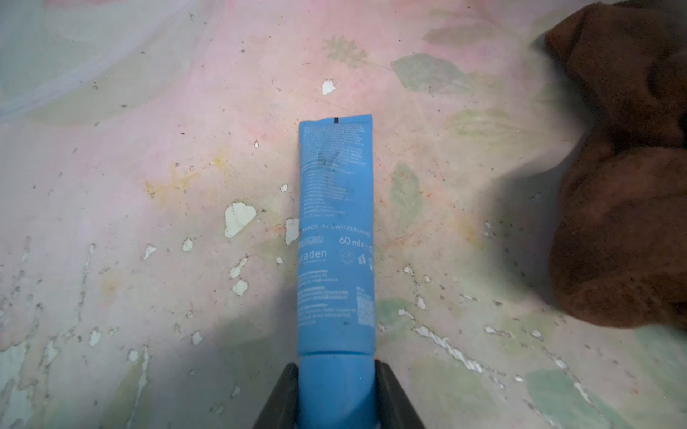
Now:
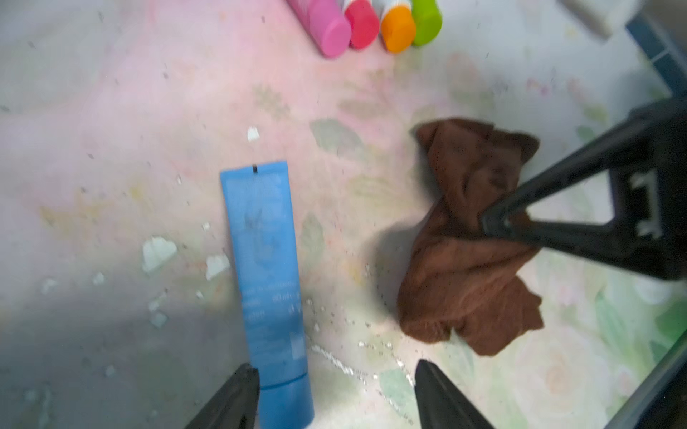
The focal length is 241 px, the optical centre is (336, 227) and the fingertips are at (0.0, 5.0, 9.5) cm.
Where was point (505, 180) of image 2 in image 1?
out of view
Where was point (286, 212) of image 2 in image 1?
[366, 159]
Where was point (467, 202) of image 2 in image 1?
[660, 103]
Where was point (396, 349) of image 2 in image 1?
[550, 341]
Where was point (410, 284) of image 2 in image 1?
[577, 223]
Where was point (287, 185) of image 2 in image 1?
[369, 133]
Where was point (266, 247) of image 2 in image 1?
[339, 189]
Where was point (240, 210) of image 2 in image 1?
[315, 149]
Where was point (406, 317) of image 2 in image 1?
[580, 275]
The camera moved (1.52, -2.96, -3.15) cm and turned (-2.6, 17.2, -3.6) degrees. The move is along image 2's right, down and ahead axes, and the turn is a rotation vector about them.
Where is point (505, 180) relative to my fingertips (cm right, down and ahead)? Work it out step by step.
Match in image 1: out of view, so can't triangulate
Depth ≈ 15.9 cm
Right of the camera = (x − centre x) × depth ÷ focal length = (505 − 336) × 15.9 ÷ 241 = 11.1 cm
Down from the camera = (y − centre y) × depth ÷ focal length = (180 − 227) × 15.9 ÷ 241 = -3.1 cm
Offset = (right, down, depth) − fingertips = (11.1, -3.1, 15.9) − (0.0, 5.0, 9.5) = (11.1, -8.1, 6.4) cm
If I closed now, would that point be between the fingertips? no
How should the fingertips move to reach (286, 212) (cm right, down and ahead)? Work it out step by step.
Match in image 1: (366, 159)
Lens distortion: small
Corrected for the turn = (366, 159) rotated by (2.6, -17.2, 3.6) degrees = (298, 146)
Shift in y = 146 − 212 = -66 px
Pixels from centre = 146 − 227 = -81 px
Depth = (focal length × move down − pixels from centre × move ahead) ÷ shift = (241 × (-2.96) − (-81) × (-3.15)) ÷ (-66) = (-713.36 − 255.15) ÷ (-66) = -968.51 ÷ (-66) = 14.7 cm
Right of the camera = (x − centre x) × depth ÷ focal length = (286 − 336) × 14.7 ÷ 241 = -3.0 cm
Down from the camera = (y − centre y) × depth ÷ focal length = (212 − 227) × 14.7 ÷ 241 = -0.9 cm
Offset = (right, down, depth) − fingertips = (-3.0, -0.9, 14.7) − (0.0, 5.0, 9.5) = (-3.0, -5.9, 5.2) cm
If I closed now, would that point be between the fingertips? no
